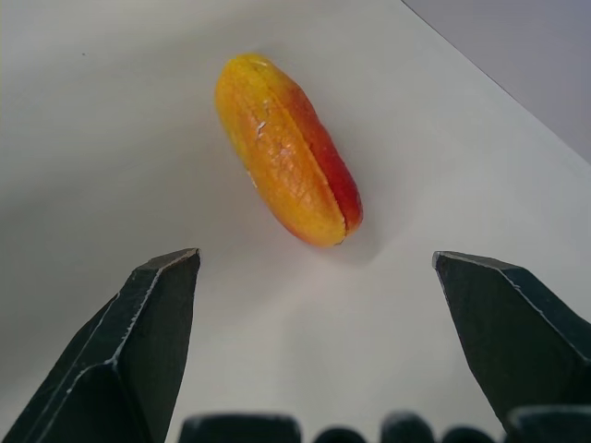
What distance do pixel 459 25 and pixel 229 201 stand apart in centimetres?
23.5

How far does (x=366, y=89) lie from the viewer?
24.7cm

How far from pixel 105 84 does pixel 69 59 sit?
1.08 inches

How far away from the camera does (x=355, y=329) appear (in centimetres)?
17.8

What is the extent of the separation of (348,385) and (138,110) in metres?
0.182

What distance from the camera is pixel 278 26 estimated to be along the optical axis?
0.253 meters

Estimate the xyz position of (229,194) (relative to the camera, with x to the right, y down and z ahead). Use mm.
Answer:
(-33, -15, 197)

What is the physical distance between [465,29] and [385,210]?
18.2 centimetres

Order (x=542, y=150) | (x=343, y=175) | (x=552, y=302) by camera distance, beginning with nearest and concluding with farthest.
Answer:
(x=552, y=302) < (x=343, y=175) < (x=542, y=150)

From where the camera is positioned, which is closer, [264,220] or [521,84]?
[264,220]

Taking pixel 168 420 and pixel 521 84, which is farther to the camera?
pixel 521 84

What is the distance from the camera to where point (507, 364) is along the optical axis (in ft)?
0.239

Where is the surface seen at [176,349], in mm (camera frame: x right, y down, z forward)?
(-25, 28, 80)

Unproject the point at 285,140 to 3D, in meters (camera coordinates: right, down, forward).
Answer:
(-0.002, -0.036, 0.162)

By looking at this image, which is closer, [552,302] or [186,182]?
[552,302]

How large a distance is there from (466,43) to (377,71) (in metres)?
0.084

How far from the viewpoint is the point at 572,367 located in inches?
2.32

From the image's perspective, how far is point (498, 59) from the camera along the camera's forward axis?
0.903 ft

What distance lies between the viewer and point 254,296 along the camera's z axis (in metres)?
0.178

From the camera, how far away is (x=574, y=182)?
0.240m

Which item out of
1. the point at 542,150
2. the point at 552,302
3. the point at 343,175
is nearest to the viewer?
the point at 552,302

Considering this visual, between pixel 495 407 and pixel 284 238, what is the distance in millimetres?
128

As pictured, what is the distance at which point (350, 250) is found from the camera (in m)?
0.195
